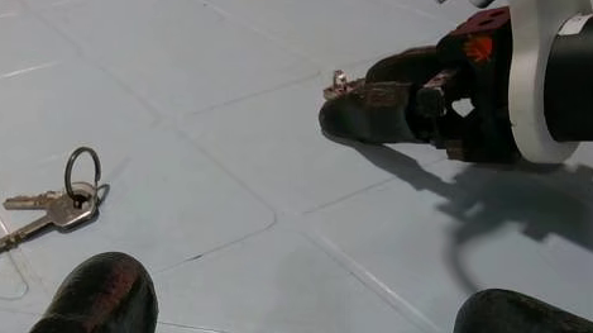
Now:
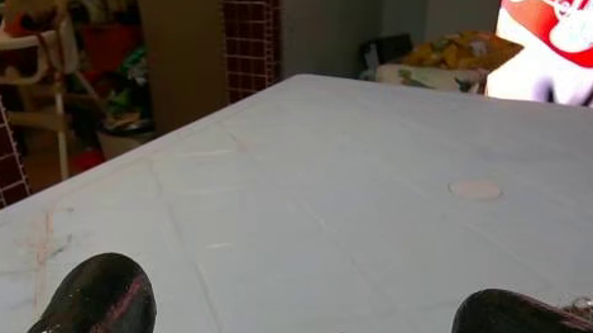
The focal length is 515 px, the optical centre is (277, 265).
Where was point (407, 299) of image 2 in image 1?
[176, 107]
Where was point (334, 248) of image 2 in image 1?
[97, 69]
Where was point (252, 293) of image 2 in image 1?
out of view
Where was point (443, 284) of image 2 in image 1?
[215, 86]
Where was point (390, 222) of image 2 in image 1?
[162, 33]
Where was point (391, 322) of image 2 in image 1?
[157, 132]
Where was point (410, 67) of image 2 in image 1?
out of view
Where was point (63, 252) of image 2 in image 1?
out of view
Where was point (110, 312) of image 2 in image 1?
on the gripper
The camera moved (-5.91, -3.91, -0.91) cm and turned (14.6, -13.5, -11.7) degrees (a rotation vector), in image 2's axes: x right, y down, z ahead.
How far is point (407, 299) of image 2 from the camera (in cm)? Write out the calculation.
Match in image 1: (176, 107)
Lens distortion: small
With the camera's turn undone = (176, 107) rotated by (-14.6, 13.5, 11.7) degrees = (319, 240)
Parallax in x = 319 - 407 = -88 px
Pixels from centre = 319 - 277 = 42 px
Depth = (focal length * move right - pixels from centre * move ahead) / parallax = (515 * (-5.91) - 42 * (-0.91)) / (-88) = (-3043.65 - (-38.22)) / (-88) = -3005.43 / (-88) = 34.2 cm
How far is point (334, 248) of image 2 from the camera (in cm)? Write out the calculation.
Match in image 1: (97, 69)
Lens distortion: small
With the camera's turn undone = (97, 69) rotated by (-14.6, 13.5, 11.7) degrees = (258, 197)
Parallax in x = 258 - 334 = -76 px
Pixels from centre = 258 - 277 = -19 px
Depth = (focal length * move right - pixels from centre * move ahead) / parallax = (515 * (-5.91) - (-19) * (-0.91)) / (-76) = (-3043.65 - 17.29) / (-76) = -3060.94 / (-76) = 40.3 cm
